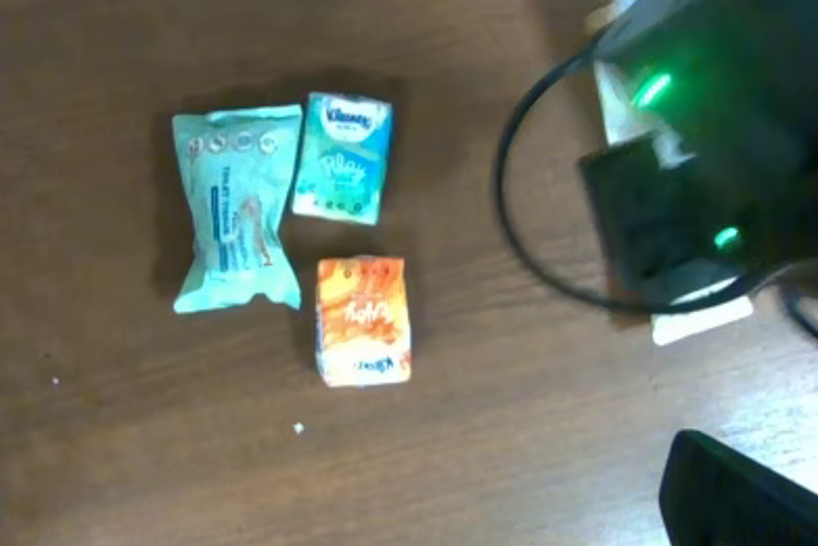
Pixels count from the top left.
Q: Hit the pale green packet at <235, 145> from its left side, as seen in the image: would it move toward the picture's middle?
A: Yes.
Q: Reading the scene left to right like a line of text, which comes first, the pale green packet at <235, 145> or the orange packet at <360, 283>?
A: The pale green packet.
